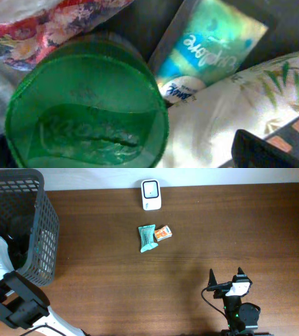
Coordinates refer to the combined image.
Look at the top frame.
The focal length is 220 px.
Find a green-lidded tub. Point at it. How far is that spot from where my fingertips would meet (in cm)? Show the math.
Where the fingertips would meet: at (123, 143), depth ≈ 9.5 cm
Green-lidded tub: at (88, 115), depth ≈ 8.6 cm
Forward = object depth - fingertip depth = 8.6 - 9.5 = -0.9 cm
Right of the fingertips ≈ -1.3 cm
Down from the fingertips ≈ -1.4 cm
Straight-line distance = √(forward² + right² + down²) = √((-0.9)² + (-1.3)² + (-1.4)²) = 2.1 cm
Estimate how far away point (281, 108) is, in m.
0.116
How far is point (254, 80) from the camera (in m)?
0.128
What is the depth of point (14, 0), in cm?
7.8
